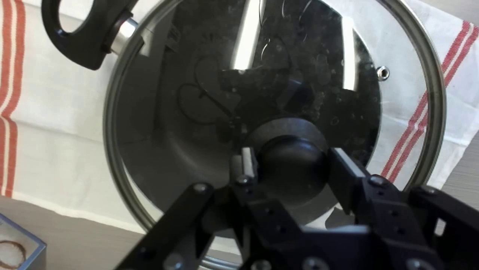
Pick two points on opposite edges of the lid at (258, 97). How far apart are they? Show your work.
Physical size ~ 24.7 cm
Edges: (104, 121), (440, 70)
Apparent size = sqrt((440 - 104)**2 + (121 - 70)**2) = 340 px
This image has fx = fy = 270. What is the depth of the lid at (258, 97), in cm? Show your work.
Depth = focal length * physical size / apparent size = 270 * 24.7 / 340 = 19.6 cm
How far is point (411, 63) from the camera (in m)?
0.34
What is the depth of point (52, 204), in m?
0.40
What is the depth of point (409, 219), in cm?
9.4
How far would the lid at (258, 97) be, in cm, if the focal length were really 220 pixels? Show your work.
Depth = focal length * physical size / apparent size = 220 * 24.7 / 340 = 16.0 cm
